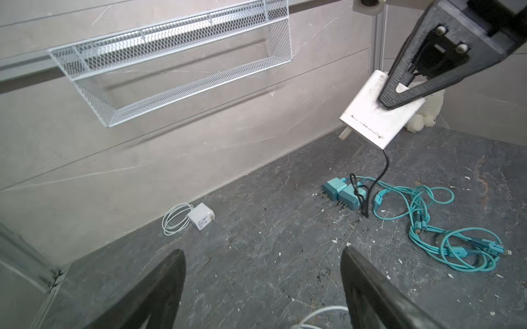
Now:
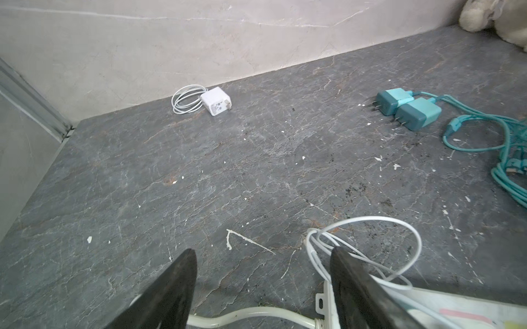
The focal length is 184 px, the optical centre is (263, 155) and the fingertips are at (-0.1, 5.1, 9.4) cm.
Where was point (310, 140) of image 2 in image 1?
[283, 236]
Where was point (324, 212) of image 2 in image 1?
[304, 304]
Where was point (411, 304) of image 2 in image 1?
out of view
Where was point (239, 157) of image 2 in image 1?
[228, 267]
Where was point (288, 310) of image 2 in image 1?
out of view
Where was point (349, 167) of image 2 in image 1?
[315, 255]
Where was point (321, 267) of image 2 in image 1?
out of view
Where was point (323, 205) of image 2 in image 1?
[302, 297]
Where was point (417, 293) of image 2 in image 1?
out of view
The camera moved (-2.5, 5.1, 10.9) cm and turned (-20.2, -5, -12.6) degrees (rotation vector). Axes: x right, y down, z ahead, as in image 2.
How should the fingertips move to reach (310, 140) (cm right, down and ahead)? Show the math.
In image 1: (283, 236)
Lens distortion: small, but non-square pixels can throw off triangulation
Depth by eye ≈ 32.1 cm
Right of the camera ≈ 8.2 cm
Down from the camera ≈ -2.4 cm
From the fingertips = (right, down, depth) − fingertips = (8.2, -2.4, 32.1) − (-0.1, 5.1, 9.4) = (8.3, -7.5, 22.7) cm
Between the fingers? no
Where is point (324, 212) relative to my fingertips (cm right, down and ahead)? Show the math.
In image 1: (304, 304)
Lens distortion: small, but non-square pixels can throw off triangulation
Depth by eye ≈ 24.1 cm
Right of the camera ≈ 7.9 cm
Down from the camera ≈ 7.0 cm
From the fingertips = (right, down, depth) − fingertips = (7.9, 7.0, 24.1) − (-0.1, 5.1, 9.4) = (8.0, 1.9, 14.7) cm
Between the fingers? no
